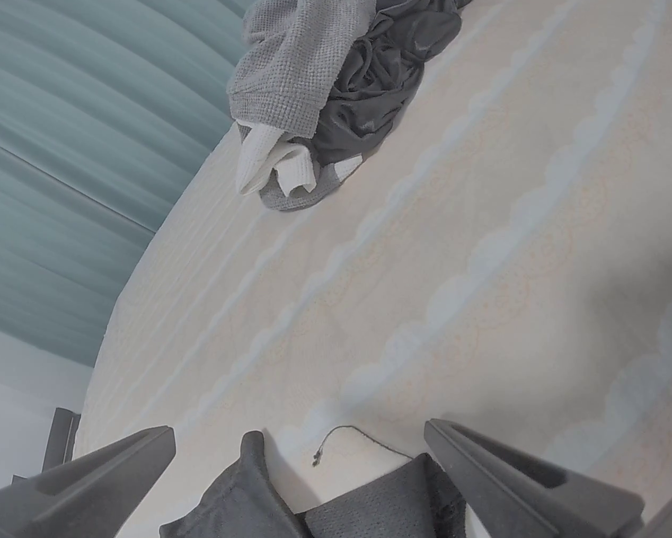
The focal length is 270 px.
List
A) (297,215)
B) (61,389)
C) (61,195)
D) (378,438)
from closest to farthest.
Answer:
(378,438)
(297,215)
(61,195)
(61,389)

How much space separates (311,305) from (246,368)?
0.072 metres

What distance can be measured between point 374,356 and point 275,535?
0.099 m

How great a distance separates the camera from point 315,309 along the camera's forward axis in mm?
173

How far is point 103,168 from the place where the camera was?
107.1cm

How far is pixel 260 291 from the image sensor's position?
0.226 meters

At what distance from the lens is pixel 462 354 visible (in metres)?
0.105

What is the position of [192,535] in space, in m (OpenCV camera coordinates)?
(-0.090, 0.178, 0.117)

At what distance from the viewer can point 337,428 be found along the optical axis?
4.79 inches

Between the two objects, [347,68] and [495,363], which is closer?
[495,363]

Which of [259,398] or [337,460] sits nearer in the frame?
[337,460]

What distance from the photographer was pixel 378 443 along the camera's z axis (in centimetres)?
10.6

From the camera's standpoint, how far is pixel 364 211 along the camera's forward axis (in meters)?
0.189

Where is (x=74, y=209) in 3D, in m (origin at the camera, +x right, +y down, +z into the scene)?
(-1.436, -0.370, 1.101)

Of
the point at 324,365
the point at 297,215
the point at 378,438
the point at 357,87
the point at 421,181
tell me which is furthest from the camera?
the point at 297,215

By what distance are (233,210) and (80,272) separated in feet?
5.708

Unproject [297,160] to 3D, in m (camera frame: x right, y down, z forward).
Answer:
(-0.028, -0.086, 0.208)

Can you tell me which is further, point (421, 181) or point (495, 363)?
point (421, 181)

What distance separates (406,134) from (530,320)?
160 mm

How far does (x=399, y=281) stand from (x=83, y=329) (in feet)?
8.096

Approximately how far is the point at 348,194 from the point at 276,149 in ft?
0.224

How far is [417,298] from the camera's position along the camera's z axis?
0.433 ft

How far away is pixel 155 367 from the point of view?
1.080 ft
